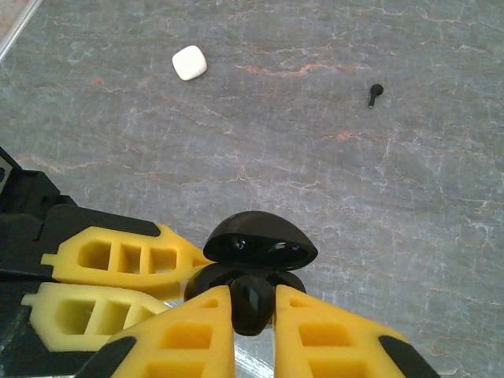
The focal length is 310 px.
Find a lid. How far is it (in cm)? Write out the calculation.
Pixel: (260, 239)
Edges: (211, 233), (313, 246)
Span in pixels = sqrt((313 - 211)^2 + (246 - 233)^2) = 103 px
Actual span ≈ 4.0 cm
Depth = focal length * actual span / span in pixels = 310 * 4.0 / 103 = 12.0 cm
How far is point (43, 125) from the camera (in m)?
0.472
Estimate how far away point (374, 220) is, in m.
0.396
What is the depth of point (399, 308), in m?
0.376
